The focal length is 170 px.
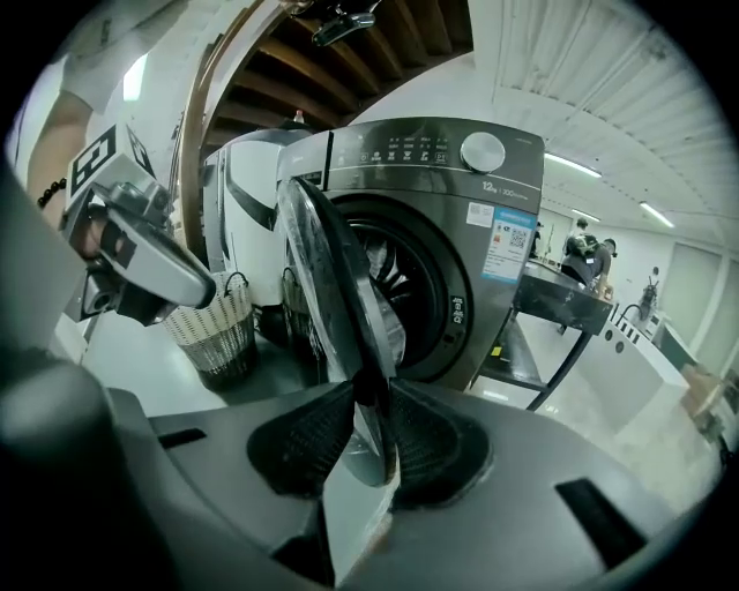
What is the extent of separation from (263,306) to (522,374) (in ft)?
4.570

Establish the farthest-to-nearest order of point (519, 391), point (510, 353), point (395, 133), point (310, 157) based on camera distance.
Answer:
1. point (510, 353)
2. point (519, 391)
3. point (310, 157)
4. point (395, 133)

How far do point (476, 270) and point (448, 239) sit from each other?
68 millimetres

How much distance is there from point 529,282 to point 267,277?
107.1 cm

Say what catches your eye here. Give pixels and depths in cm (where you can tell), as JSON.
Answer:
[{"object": "washing machine", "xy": [475, 218], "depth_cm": 23.2}, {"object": "door", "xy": [330, 271]}]

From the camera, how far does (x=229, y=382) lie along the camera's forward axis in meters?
0.591

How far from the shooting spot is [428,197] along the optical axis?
251 millimetres

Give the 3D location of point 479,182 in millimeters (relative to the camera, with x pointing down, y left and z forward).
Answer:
(-168, -161, 212)

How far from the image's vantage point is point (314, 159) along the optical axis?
313 mm

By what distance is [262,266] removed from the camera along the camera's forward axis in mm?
706

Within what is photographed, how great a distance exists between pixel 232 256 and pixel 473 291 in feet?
3.188

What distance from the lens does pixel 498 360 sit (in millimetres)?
786

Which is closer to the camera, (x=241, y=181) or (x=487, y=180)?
(x=487, y=180)

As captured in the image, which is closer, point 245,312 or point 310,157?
point 310,157

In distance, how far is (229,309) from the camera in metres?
0.531

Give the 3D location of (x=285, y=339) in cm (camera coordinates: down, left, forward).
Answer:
(23.3, 44.5, 81.8)

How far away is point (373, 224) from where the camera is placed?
1.044 ft

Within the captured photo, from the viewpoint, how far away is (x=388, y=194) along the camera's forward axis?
277mm
